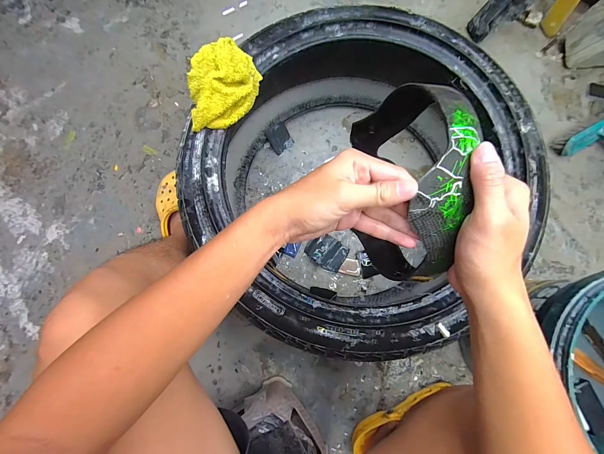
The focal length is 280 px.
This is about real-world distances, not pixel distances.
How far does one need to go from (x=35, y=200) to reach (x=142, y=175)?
281 mm

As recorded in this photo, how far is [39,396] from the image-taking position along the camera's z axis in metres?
0.176

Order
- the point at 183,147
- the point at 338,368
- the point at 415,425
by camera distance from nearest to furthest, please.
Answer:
the point at 415,425 < the point at 183,147 < the point at 338,368

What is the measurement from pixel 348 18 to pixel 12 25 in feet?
3.409

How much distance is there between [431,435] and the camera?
30.1 centimetres

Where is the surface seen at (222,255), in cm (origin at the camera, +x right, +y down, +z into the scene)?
(-6.2, 2.2, 21.6)

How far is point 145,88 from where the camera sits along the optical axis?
2.614 ft

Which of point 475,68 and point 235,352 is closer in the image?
point 475,68

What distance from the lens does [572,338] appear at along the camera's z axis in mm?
365

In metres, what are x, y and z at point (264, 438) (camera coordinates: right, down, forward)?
(-0.061, 0.338, 0.445)

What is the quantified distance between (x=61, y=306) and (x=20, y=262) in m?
0.692

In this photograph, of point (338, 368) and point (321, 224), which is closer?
point (321, 224)

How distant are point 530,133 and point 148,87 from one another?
0.933m

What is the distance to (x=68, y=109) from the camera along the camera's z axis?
786mm

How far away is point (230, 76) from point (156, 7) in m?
0.669

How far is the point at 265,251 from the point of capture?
231 mm

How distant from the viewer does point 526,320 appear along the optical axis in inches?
7.97

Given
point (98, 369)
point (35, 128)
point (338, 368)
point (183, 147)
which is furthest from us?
point (35, 128)

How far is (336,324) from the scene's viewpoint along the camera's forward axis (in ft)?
1.440

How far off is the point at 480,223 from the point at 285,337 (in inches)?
13.45

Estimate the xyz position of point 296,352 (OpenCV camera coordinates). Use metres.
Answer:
(-0.013, 0.302, 0.667)

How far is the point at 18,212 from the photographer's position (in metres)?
0.735

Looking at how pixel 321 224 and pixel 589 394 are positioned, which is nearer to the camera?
pixel 321 224
